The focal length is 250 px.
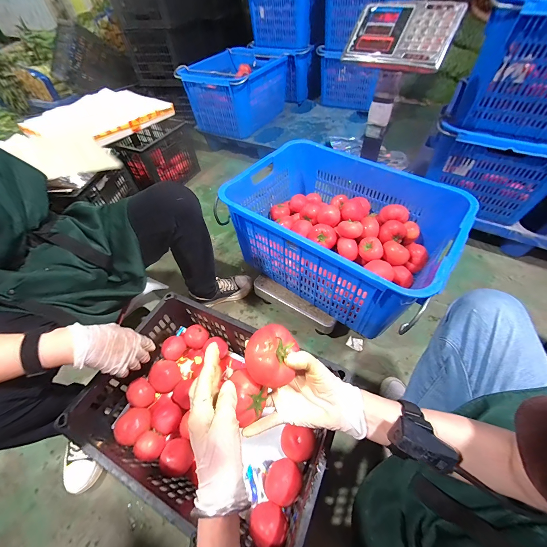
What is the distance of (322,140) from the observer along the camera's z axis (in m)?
1.521

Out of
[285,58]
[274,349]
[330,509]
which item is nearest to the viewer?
[274,349]

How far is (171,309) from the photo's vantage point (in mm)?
713

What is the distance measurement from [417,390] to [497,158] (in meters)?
0.797

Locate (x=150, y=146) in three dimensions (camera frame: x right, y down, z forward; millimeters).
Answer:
(-690, -710, 1420)

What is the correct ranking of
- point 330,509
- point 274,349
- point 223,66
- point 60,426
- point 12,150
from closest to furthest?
point 274,349
point 60,426
point 330,509
point 12,150
point 223,66

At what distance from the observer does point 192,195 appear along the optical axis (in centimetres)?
67.2

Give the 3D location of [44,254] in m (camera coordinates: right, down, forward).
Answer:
(-0.561, -0.047, 0.622)

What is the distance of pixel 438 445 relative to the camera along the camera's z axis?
299 millimetres

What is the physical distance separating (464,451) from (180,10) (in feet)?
8.590

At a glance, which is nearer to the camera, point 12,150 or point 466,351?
point 466,351

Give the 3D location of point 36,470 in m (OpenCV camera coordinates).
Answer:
(-0.755, 0.627, 0.808)

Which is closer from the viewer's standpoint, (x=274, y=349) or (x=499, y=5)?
(x=274, y=349)

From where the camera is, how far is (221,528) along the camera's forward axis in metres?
0.232

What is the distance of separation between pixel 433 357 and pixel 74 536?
1038mm

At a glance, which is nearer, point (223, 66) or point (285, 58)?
point (285, 58)

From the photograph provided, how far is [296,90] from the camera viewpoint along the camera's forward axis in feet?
6.049

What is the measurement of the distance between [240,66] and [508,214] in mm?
1887

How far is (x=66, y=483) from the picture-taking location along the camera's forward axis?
0.720 m

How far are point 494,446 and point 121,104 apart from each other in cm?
213.6

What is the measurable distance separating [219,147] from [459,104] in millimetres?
1485

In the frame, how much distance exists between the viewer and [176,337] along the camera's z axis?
2.439 feet

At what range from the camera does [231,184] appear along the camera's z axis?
30.00 inches
